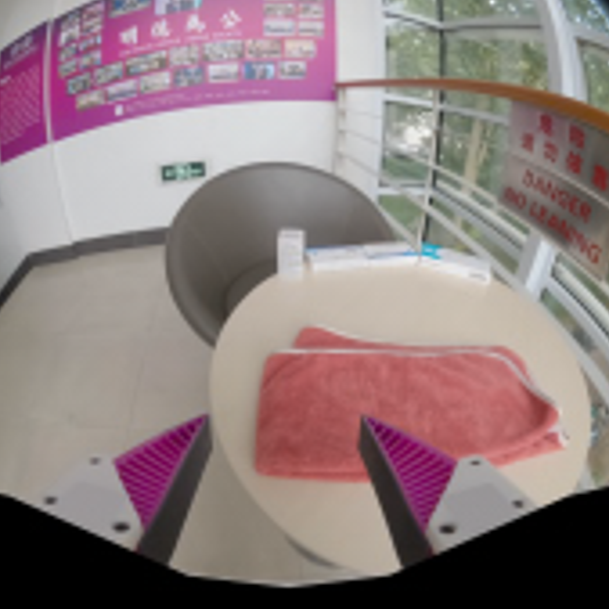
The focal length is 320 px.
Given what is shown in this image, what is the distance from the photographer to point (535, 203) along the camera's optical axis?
1.929 feet

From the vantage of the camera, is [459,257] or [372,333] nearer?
[372,333]

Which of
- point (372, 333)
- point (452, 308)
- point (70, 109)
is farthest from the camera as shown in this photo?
point (70, 109)

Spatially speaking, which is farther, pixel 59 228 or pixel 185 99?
pixel 59 228

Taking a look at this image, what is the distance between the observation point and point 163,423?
1.09 metres

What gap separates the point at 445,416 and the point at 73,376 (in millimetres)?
1590

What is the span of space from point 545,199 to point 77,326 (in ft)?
7.17

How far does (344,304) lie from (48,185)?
104.36 inches

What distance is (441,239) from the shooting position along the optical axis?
2575mm

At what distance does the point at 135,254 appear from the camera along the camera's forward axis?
221.2 cm

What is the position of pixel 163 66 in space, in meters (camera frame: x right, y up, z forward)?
(-0.940, 1.639, 1.526)

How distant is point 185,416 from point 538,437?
1.18 m

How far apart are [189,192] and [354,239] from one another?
1583mm

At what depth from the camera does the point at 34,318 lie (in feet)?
5.03

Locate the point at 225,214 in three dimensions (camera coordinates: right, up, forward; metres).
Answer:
(-0.279, 0.320, 1.064)

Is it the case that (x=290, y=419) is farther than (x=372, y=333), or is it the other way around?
(x=372, y=333)

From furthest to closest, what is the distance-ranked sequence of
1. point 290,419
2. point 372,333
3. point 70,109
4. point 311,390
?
point 70,109
point 372,333
point 311,390
point 290,419

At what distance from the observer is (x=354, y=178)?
233.9 centimetres

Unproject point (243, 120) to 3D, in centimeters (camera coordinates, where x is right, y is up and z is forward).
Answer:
(-41.6, 129.4, 192.1)

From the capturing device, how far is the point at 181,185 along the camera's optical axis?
6.968ft

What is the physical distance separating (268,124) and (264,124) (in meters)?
0.03

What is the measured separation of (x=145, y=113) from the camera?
171.7 centimetres

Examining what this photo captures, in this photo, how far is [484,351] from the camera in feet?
1.27
